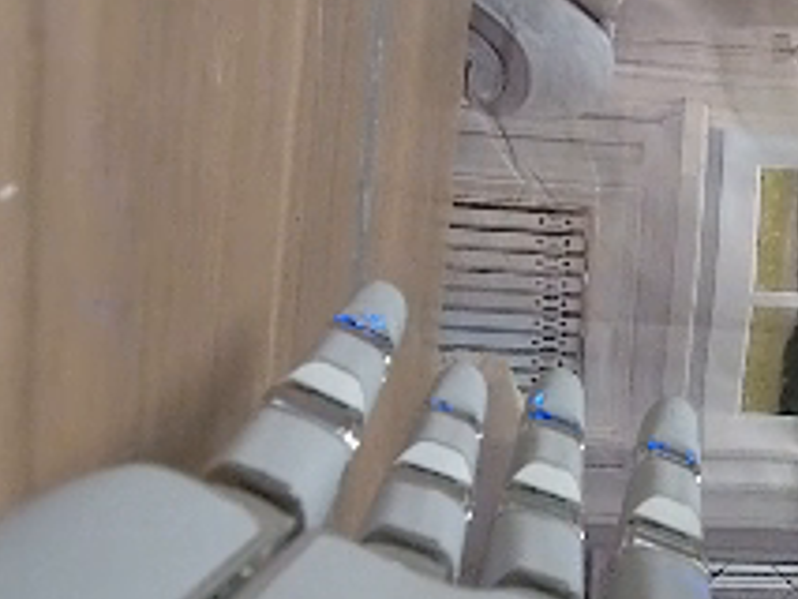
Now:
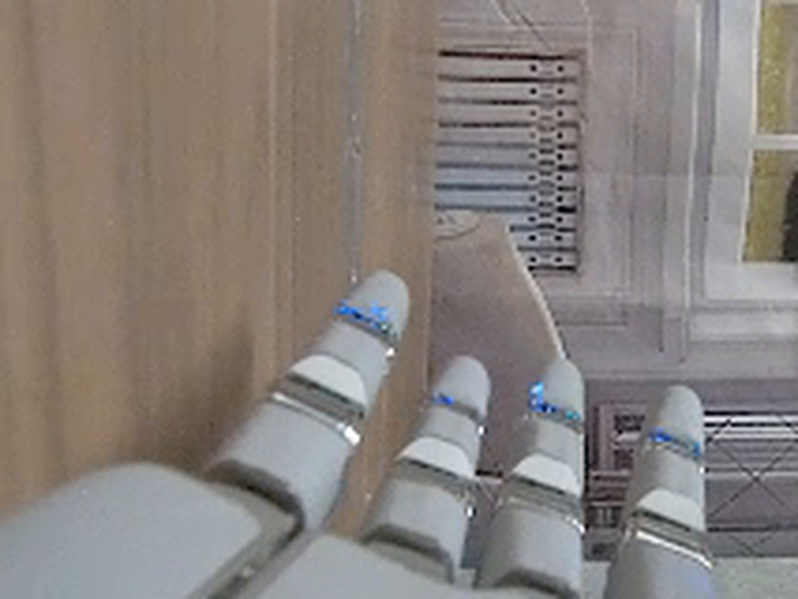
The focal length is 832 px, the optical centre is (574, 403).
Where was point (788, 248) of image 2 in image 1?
[786, 401]
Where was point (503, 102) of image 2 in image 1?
[511, 252]
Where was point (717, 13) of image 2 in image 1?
[720, 176]
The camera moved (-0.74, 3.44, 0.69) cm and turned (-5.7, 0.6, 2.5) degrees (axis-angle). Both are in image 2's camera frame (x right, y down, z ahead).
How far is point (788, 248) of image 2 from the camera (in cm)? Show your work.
Same point in image 1: (786, 401)
Lens distortion: small, but non-square pixels can throw off triangulation
Depth by eye ≈ 60.4 cm
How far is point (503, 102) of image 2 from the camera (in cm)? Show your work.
Same point in image 1: (511, 252)
Lens distortion: small, but non-square pixels can throw off triangulation
Depth by eye ≈ 56.3 cm
